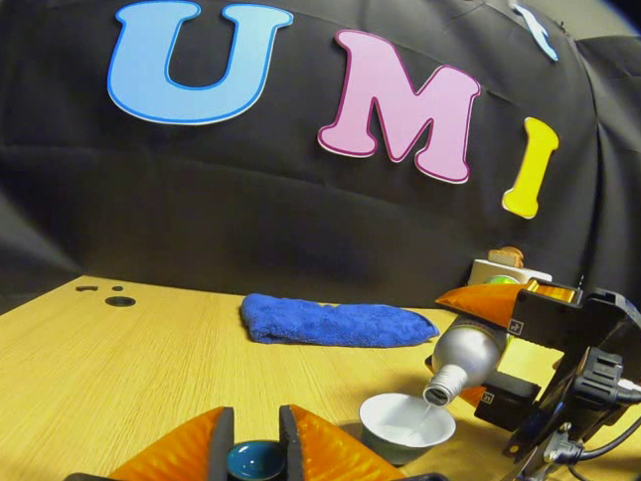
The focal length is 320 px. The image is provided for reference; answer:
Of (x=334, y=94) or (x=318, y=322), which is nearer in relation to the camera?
(x=318, y=322)

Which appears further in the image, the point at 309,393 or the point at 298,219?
the point at 298,219

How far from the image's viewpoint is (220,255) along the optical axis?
578mm

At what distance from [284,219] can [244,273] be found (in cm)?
14.5

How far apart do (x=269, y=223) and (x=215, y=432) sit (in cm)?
50.7

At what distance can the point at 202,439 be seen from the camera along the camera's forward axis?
0.294 ft

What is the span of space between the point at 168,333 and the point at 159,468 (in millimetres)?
353

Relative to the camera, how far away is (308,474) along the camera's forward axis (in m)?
0.072

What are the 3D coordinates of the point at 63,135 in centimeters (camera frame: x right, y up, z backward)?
(-44.5, 23.2, -39.8)

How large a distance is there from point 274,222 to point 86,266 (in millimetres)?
399

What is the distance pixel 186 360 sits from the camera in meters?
0.310

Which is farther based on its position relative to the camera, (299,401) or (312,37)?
(312,37)

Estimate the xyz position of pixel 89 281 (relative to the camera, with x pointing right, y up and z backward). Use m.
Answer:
(-0.453, -0.088, -0.499)

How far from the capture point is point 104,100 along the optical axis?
407mm

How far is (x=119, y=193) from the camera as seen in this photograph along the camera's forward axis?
18.97 inches

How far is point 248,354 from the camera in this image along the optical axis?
14.47 inches

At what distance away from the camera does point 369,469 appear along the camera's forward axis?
7.6 cm

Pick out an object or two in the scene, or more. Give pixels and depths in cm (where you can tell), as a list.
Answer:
- small white box [507, 272]
- blue folded towel [336, 322]: 48.6 cm
- wooden table [41, 378]: 17.5 cm
- tilted water bottle [463, 360]
- dark teal teacup lid [254, 462]: 8.9 cm
